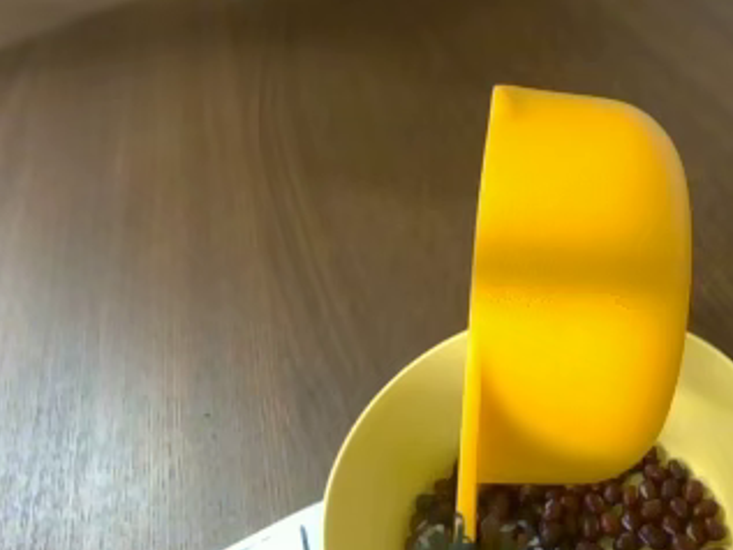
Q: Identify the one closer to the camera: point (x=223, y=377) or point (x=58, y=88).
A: point (x=223, y=377)
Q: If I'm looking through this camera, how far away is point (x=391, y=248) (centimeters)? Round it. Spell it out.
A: forty-one centimetres
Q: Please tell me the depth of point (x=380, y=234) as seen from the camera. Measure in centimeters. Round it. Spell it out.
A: forty-two centimetres
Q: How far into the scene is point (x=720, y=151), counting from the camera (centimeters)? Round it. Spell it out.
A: thirty-eight centimetres
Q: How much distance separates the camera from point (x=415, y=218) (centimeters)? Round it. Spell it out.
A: forty-two centimetres
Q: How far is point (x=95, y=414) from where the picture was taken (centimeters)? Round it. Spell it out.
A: thirty-nine centimetres
